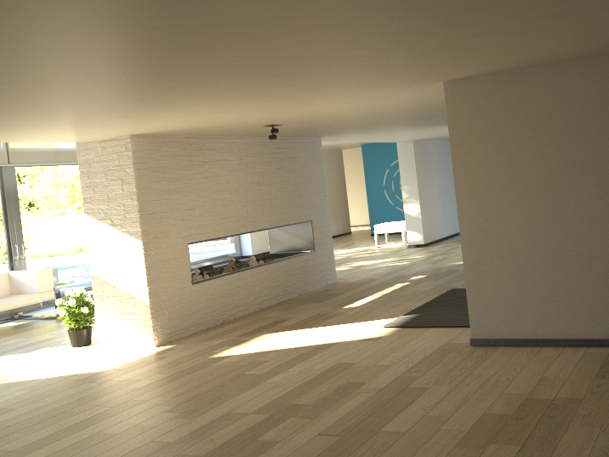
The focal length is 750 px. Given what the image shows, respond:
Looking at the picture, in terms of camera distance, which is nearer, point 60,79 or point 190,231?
point 60,79

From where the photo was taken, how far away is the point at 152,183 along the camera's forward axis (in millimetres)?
7044

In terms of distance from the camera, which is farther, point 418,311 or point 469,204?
point 418,311

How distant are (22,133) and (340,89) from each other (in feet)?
8.11

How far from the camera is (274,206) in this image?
29.2 feet

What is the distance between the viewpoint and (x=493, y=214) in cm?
541

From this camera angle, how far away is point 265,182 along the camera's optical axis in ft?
28.8

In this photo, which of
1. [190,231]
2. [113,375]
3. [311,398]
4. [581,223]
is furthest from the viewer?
[190,231]

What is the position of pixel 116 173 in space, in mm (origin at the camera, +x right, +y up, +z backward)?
(-1733, 511, -6941)

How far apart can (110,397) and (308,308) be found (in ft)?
10.6

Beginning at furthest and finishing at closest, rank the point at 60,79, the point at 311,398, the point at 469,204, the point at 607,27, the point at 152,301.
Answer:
the point at 152,301, the point at 469,204, the point at 311,398, the point at 607,27, the point at 60,79

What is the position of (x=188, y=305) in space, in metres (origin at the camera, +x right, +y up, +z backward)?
(-1.13, -0.75, -7.39)

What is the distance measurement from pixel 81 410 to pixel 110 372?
3.54 ft

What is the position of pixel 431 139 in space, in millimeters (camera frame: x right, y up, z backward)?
(2377, 1671, -14062)

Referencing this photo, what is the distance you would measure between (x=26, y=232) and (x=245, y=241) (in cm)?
557

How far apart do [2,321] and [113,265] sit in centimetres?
355

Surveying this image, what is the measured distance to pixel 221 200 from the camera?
7.99 metres

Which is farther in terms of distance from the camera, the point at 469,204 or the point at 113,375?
the point at 113,375

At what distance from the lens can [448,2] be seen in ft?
9.67

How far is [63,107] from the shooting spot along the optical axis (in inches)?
183

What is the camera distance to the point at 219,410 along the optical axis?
4647 millimetres

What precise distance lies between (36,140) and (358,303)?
3.70 m

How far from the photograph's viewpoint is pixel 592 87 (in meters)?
5.00
